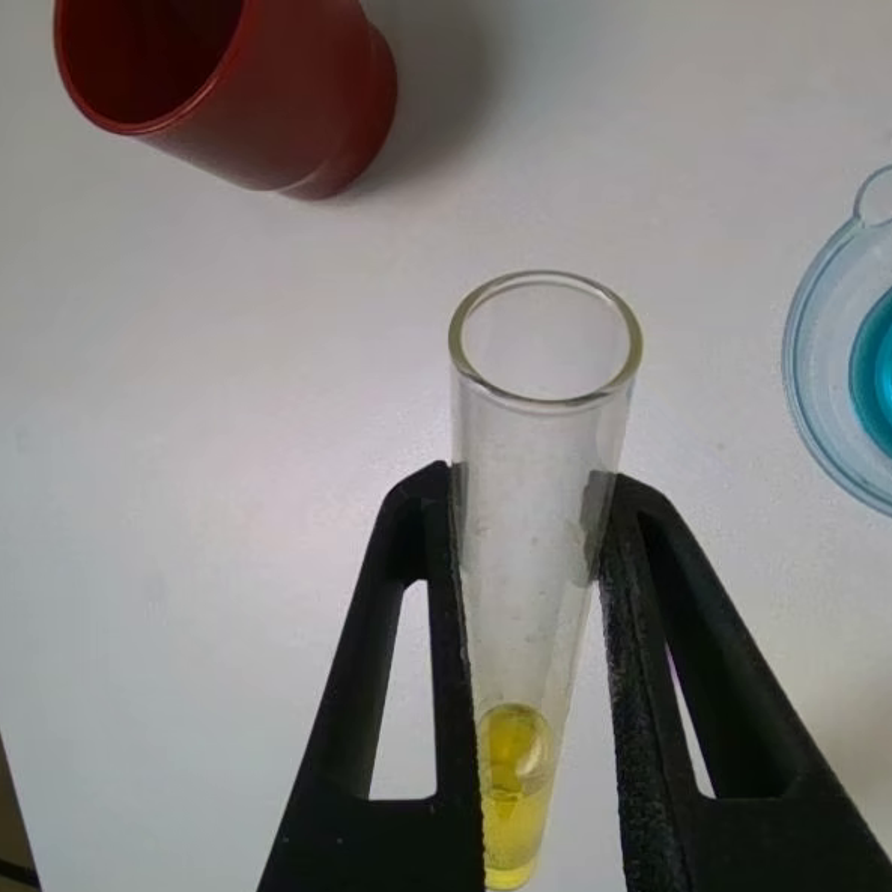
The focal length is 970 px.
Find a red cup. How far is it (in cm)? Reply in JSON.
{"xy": [247, 84], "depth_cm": 28.4}
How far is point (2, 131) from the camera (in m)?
0.455
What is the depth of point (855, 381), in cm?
27.9
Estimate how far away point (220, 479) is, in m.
0.393
